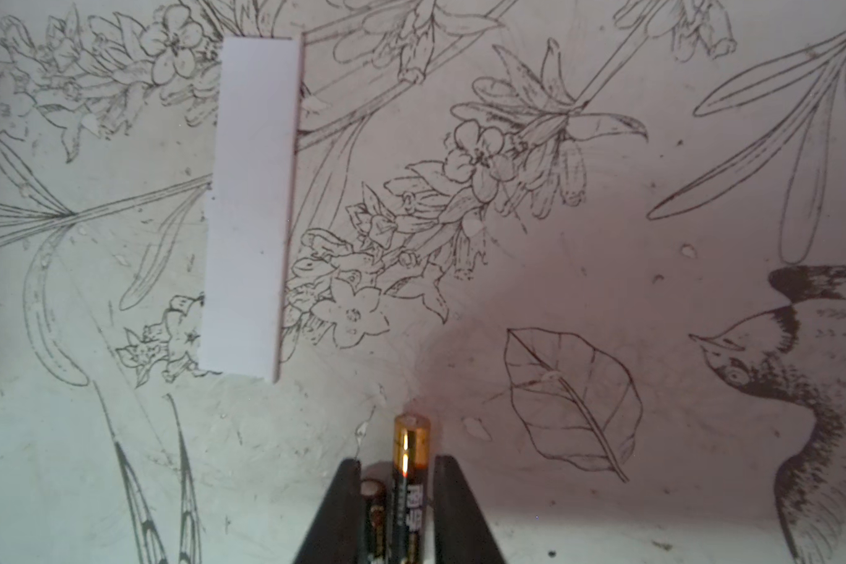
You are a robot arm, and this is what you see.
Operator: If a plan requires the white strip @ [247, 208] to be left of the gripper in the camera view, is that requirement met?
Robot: Yes.
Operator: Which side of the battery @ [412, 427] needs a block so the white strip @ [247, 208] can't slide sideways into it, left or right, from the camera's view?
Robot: Left.
